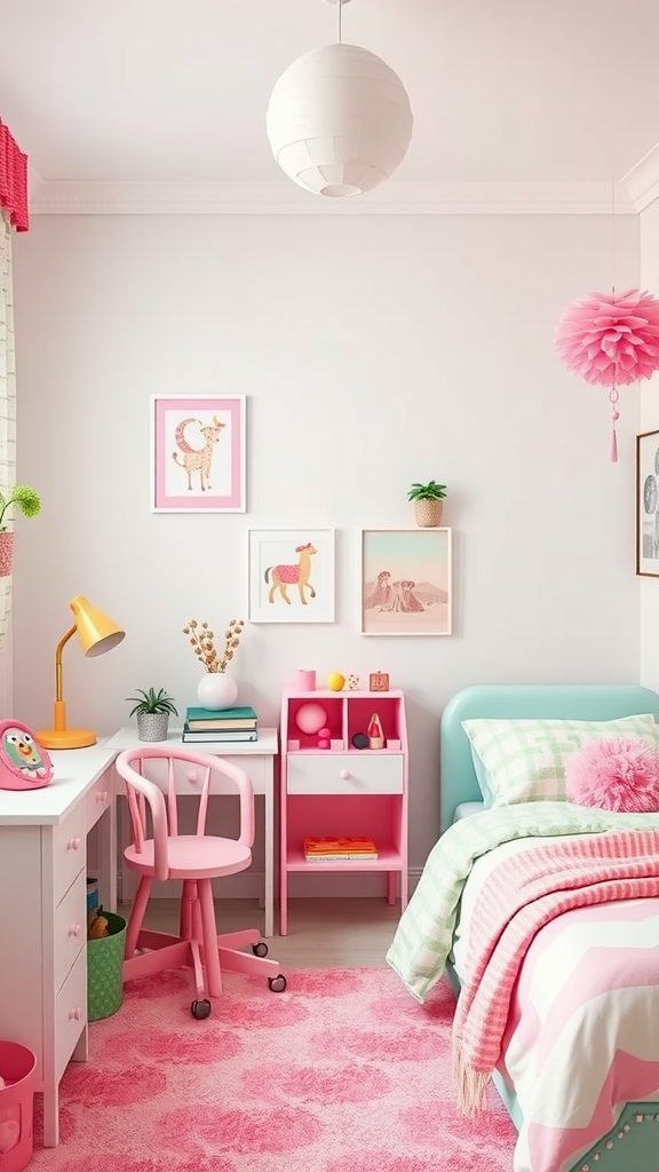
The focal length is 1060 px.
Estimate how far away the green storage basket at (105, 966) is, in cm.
311.3
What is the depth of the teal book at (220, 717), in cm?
383.2
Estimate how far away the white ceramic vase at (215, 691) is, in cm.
392.0
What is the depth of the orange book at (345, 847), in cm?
390.0
